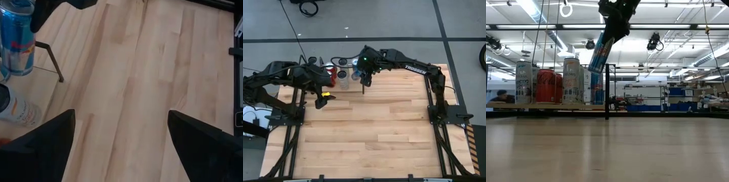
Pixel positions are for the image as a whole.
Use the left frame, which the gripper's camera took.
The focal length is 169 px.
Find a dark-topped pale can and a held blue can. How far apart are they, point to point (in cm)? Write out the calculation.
Dark-topped pale can: pixel (7, 103), depth ≈ 26.3 cm
Held blue can: pixel (16, 38), depth ≈ 25.0 cm
Offset across the image ≈ 10.1 cm
Depth offset = 26.3 - 25.0 = 1.3 cm
Total distance = √(offset across the image² + depth offset²) = √(10.1² + 1.3²) = 10.2 cm
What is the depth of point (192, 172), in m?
0.083
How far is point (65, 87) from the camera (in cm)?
48.7
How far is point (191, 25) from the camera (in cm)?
60.5
